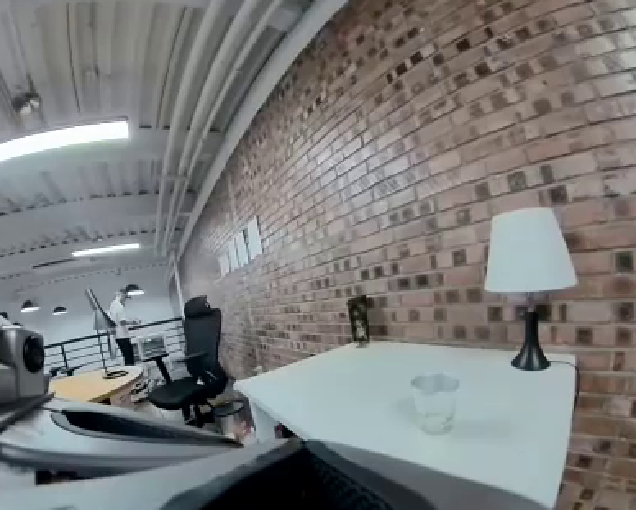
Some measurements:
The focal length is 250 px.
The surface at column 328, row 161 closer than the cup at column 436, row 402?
No.
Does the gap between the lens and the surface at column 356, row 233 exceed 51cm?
Yes.
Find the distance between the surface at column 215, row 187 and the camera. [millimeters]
About 2715mm.
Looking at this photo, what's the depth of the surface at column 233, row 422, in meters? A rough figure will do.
About 1.44m.
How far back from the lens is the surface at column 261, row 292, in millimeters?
About 1912mm.
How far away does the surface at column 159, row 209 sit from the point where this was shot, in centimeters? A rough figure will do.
About 328cm.
